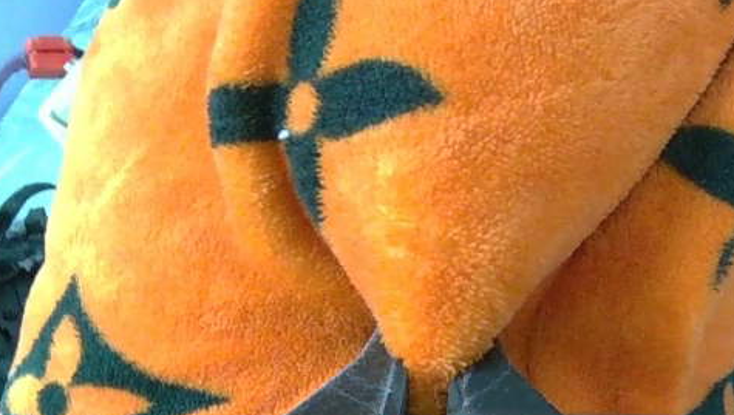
**Question:** Distance between the spot at pixel (462, 273) and the spot at pixel (84, 0) please
Use cm. Tell me briefly.
**Answer:** I get 69.5 centimeters.

**Question:** What is the depth value of the spot at pixel (320, 367)? Use cm. Tell me briefly.
**Answer:** Around 13.4 centimeters.

**Question:** Looking at this photo, is the spot at pixel (462, 273) farther from the camera than the spot at pixel (84, 0)?
**Answer:** no

**Question:** What is the depth value of the spot at pixel (139, 401)? Use cm. Tell me briefly.
**Answer:** It's about 14.7 centimeters away.

**Question:** Camera-to-spot at pixel (515, 270) range? Use cm. Tell me briefly.
**Answer:** Estimated at 10.5 centimeters.

